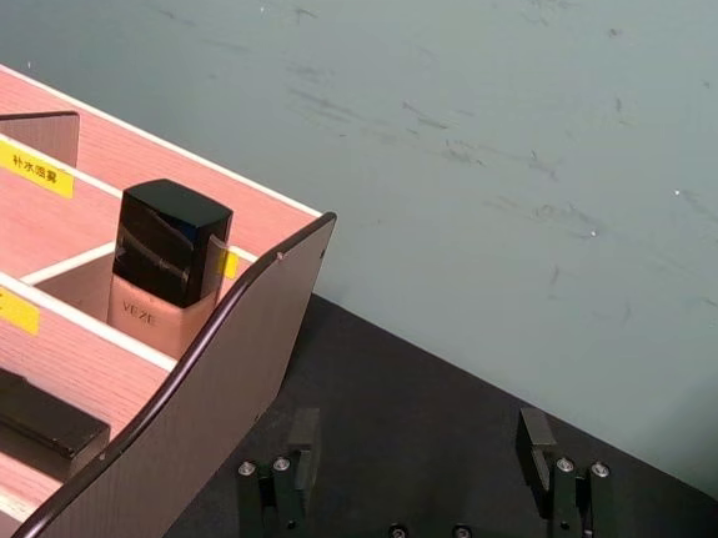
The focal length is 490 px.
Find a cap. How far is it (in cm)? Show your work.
Pixel: (172, 231)
Edges: (162, 299), (180, 185)
Apparent span = √((180 − 162)² + (299 − 185)²) = 115 px
True span ≈ 4.8 cm
Depth = focal length × true span / apparent span = 490 × 4.8 / 115 = 20.5 cm
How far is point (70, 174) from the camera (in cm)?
23.3
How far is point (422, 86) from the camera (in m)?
0.378
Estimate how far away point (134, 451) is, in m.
0.159
